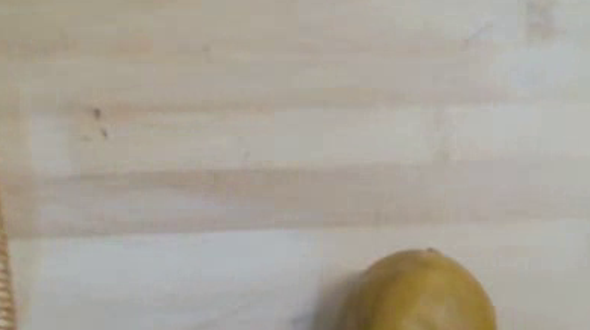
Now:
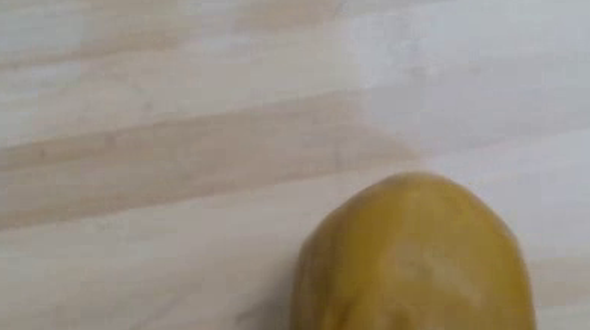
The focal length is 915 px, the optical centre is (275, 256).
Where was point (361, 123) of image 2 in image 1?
[398, 190]
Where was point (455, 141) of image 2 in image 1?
[463, 213]
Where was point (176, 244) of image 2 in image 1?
[255, 261]
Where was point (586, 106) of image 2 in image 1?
[561, 201]
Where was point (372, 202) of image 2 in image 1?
[404, 274]
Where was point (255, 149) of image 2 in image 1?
[320, 198]
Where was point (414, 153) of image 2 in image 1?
[433, 218]
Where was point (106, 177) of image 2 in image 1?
[211, 205]
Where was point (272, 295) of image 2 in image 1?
[318, 308]
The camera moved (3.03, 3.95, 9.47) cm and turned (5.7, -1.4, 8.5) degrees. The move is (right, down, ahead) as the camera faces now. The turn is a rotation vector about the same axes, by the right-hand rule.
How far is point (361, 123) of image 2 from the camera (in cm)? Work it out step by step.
In image 1: (398, 190)
Lens distortion: small
Corrected for the turn = (398, 190) rotated by (-5.7, 1.4, -8.5) degrees = (416, 262)
Shift in y = 262 - 123 = 139 px
Pixels from centre = 262 - 256 = 6 px
Depth = (focal length × move down - pixels from centre × move ahead) / shift = (915 × 3.95 - 6 × 9.47) / 139 = (3614.25 - 56.82) / 139 = 3557.43 / 139 = 25.6 cm
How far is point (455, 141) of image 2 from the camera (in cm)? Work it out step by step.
In image 1: (463, 213)
Lens distortion: small
Corrected for the turn = (463, 213) rotated by (-5.7, 1.4, -8.5) degrees = (484, 275)
Shift in y = 275 - 141 = 134 px
Pixels from centre = 275 - 256 = 19 px
Depth = (focal length × move down - pixels from centre × move ahead) / shift = (915 × 3.95 - 19 × 9.47) / 134 = (3614.25 - 179.93) / 134 = 3434.32 / 134 = 25.6 cm
